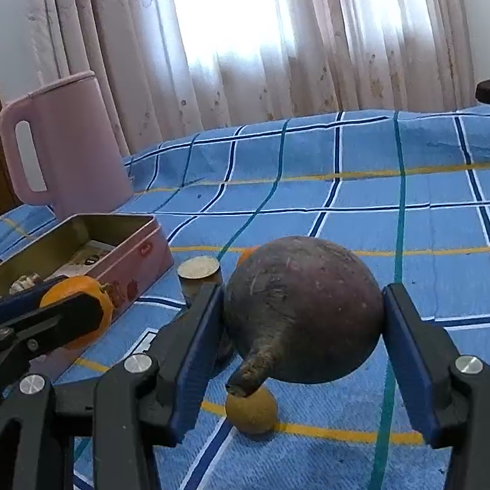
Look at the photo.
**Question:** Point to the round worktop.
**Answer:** I don't see the round worktop anywhere in the frame.

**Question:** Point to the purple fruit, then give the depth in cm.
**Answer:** <305, 318>, 9.4 cm

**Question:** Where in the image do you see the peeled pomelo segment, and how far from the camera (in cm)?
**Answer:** The camera can't see the peeled pomelo segment from here.

